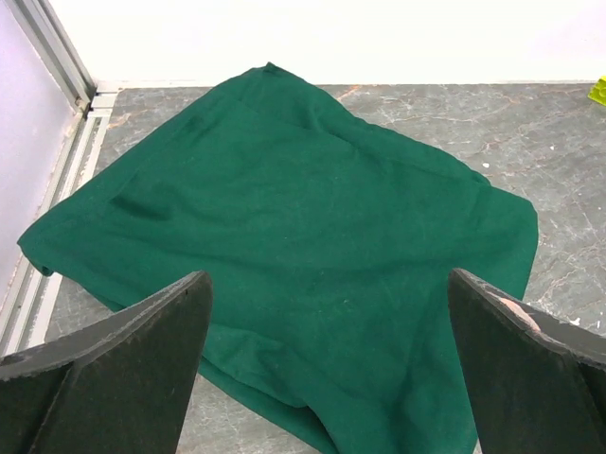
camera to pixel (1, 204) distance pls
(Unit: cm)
The depth is 44 cm.
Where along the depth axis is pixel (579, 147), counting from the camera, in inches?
Around 20 in.
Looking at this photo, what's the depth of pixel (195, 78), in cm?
I'd estimate 58 cm.
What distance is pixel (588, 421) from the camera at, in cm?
About 6 cm from the camera.
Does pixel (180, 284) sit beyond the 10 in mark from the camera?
no
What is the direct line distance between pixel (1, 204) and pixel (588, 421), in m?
~0.52 m
